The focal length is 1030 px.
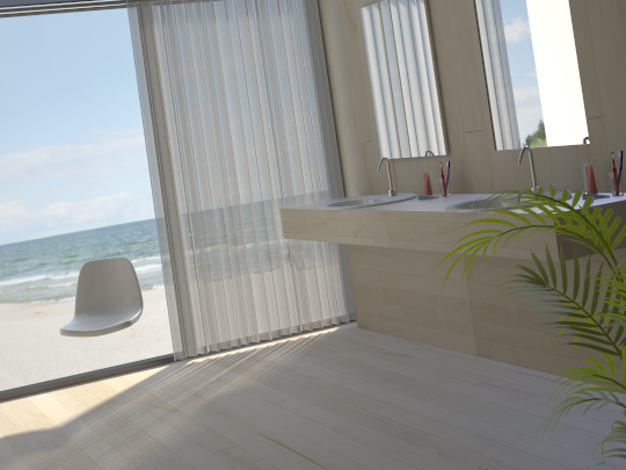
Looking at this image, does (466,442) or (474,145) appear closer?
(466,442)

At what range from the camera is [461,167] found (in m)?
5.21

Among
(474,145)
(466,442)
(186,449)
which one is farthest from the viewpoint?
(474,145)

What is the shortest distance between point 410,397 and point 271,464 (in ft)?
2.93

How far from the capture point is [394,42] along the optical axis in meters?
5.51

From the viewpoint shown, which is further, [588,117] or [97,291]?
[97,291]

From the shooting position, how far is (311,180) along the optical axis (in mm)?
6139

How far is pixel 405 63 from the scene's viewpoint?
546cm

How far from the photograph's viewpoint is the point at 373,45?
5713mm

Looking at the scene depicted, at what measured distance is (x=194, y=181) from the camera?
582cm

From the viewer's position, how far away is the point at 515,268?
4751 mm

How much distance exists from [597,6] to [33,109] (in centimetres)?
1251

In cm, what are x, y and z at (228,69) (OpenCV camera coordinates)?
(-49, -96, 591)

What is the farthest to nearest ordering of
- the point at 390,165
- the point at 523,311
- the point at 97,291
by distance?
the point at 390,165 → the point at 97,291 → the point at 523,311

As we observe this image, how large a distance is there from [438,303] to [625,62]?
176 cm

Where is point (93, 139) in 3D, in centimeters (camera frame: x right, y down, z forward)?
(-340, -146, 1566)

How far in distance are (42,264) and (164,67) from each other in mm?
10461

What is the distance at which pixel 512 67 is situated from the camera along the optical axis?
15.5 ft

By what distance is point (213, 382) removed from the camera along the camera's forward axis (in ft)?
17.5

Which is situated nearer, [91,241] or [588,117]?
[588,117]

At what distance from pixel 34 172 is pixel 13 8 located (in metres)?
10.5

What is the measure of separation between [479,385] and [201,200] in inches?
80.2

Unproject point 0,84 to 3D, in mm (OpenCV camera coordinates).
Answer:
(-4745, -2268, 15210)
